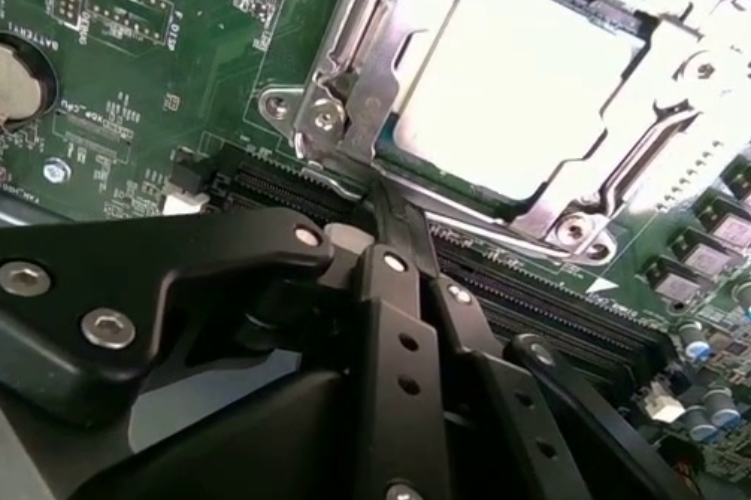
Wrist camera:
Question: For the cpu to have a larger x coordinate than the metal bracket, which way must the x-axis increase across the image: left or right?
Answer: Right.

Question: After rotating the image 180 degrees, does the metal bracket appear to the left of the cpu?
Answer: No.

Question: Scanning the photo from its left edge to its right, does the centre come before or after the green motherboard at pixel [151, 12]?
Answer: After.

